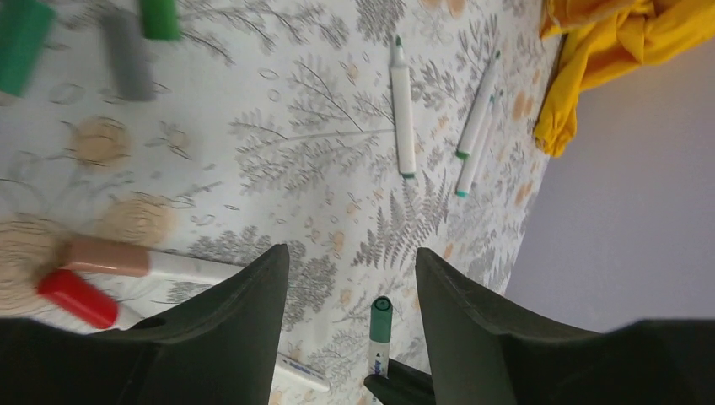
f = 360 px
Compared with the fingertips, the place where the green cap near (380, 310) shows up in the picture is lower.
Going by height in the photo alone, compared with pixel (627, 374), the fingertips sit higher.
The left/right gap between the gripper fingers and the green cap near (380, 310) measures 1.4 centimeters right.
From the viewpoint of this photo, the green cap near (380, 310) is 19.8 centimeters away.
